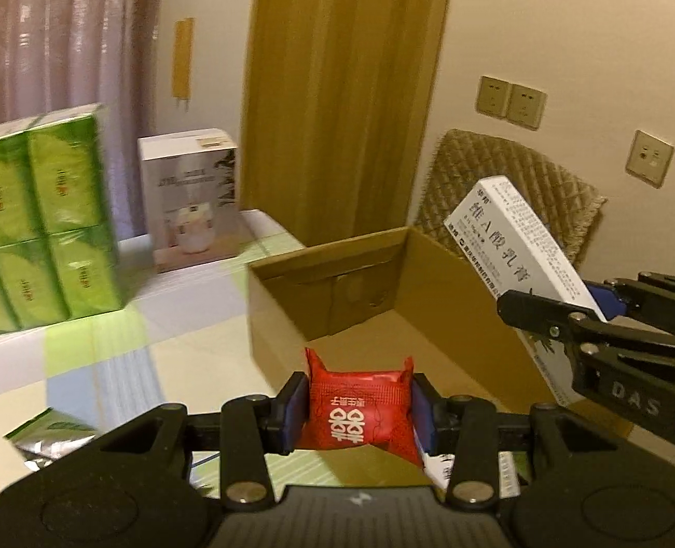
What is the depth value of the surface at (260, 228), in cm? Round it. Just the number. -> 68
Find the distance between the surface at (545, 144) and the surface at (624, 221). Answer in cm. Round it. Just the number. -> 23
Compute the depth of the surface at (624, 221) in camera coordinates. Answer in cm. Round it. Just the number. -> 60
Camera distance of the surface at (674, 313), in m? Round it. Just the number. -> 0.14
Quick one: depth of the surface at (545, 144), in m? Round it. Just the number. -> 0.70
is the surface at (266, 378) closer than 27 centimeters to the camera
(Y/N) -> N.
